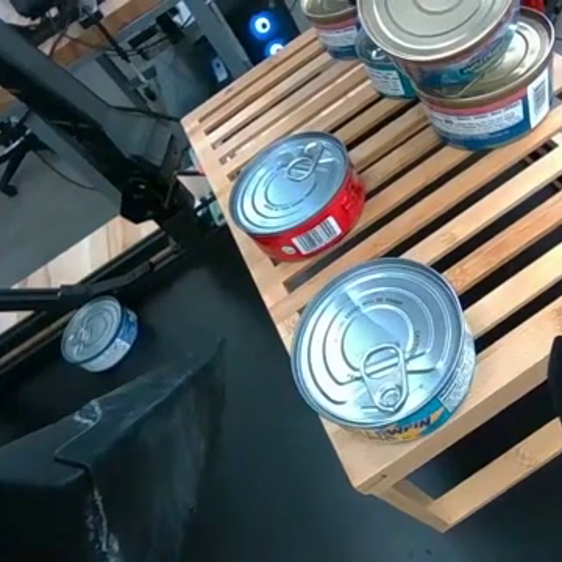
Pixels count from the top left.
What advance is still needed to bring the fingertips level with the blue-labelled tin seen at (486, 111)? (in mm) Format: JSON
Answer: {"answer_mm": 208}
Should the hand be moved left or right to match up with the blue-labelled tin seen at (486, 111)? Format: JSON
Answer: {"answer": "right"}
